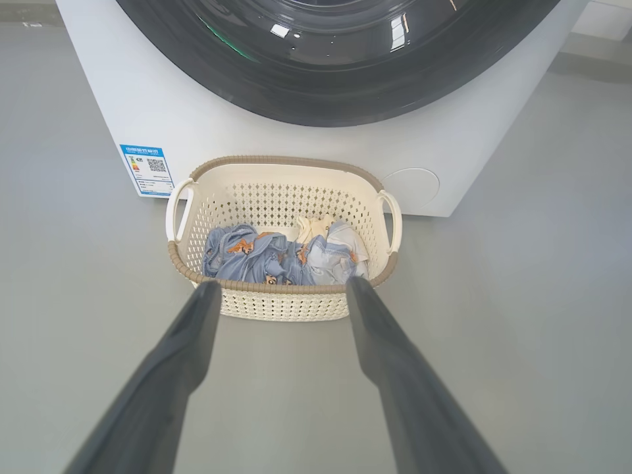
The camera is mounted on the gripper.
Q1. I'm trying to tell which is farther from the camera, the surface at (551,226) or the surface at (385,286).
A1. the surface at (551,226)

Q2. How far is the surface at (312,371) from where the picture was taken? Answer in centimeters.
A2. 43.9cm

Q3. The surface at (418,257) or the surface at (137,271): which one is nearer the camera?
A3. the surface at (137,271)

